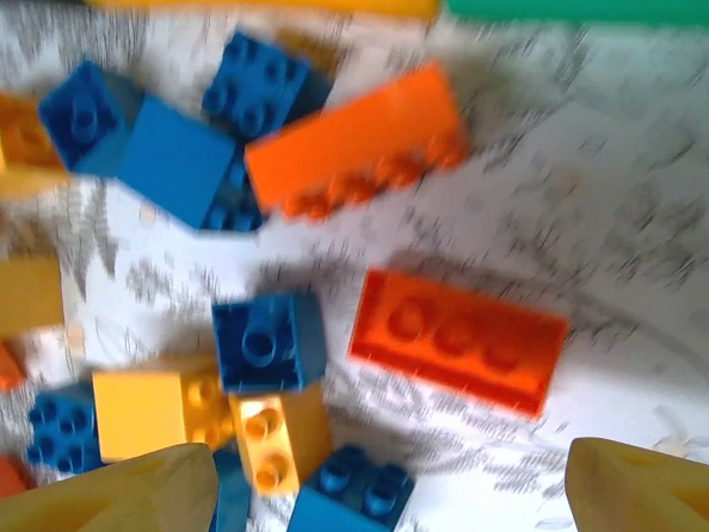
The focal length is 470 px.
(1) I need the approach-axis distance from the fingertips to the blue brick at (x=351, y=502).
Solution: 3.3 centimetres.
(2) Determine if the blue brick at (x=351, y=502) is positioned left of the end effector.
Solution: Yep.
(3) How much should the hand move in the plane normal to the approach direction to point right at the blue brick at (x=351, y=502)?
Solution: 1.2 centimetres to the left and 5.1 centimetres down.
